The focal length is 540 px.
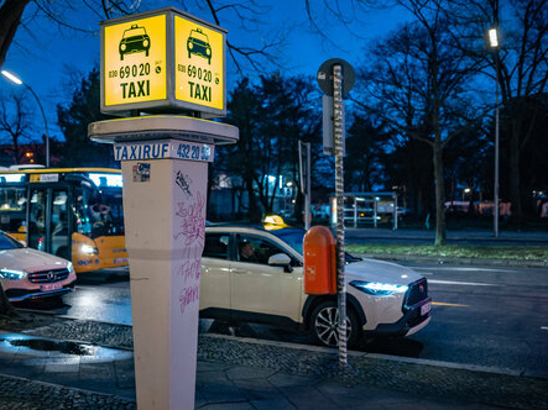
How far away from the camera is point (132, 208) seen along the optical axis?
3639 millimetres

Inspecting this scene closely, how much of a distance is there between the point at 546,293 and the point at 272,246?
6.90m

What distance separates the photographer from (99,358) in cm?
649

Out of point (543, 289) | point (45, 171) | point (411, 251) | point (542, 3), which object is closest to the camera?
point (543, 289)

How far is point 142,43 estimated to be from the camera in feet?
12.0

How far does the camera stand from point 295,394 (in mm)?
5235

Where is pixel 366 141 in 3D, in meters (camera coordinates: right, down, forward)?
(9.17, -6.31, 54.06)

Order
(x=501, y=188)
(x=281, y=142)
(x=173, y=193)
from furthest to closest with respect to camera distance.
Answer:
(x=501, y=188)
(x=281, y=142)
(x=173, y=193)

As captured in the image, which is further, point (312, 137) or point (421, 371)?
point (312, 137)

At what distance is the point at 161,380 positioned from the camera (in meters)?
3.62

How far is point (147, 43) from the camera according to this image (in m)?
3.65

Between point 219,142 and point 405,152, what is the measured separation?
2077 inches

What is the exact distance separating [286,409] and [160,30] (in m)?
3.33

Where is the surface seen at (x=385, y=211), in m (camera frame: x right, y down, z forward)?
(8.51, 0.52, 41.83)

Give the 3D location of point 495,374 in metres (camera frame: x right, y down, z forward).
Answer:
(2.38, 1.83, 5.91)

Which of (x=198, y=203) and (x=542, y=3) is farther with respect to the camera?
(x=542, y=3)

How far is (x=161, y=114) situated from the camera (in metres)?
3.84

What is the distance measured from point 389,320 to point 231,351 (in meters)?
2.08

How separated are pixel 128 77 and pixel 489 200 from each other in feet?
262

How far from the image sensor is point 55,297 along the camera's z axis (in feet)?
39.2

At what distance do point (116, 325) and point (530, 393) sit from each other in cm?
580

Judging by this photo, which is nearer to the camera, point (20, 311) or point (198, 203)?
point (198, 203)

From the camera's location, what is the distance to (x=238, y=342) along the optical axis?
23.9ft
